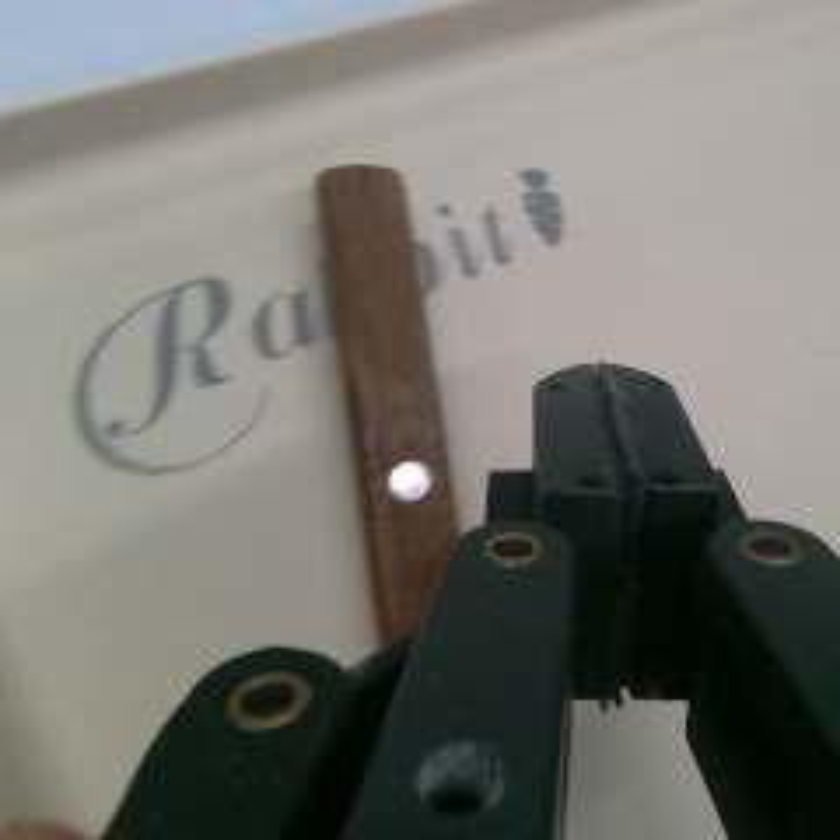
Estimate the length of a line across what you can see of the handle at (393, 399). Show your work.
Real size ≈ 1.4 cm
Opposite edges: (347, 406), (434, 394)
Apparent size = √((434 - 347)² + (406 - 394)²) = 88 px
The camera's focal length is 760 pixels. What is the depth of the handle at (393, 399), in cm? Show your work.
Distance from the camera = focal length · real size / apparent size = 760 · 1.4 / 88 = 12.1 cm
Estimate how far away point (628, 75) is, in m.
0.185
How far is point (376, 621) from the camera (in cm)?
11.7
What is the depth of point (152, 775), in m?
0.051
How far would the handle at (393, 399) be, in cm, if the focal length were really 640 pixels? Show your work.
Distance from the camera = focal length · real size / apparent size = 640 · 1.4 / 88 = 10.2 cm
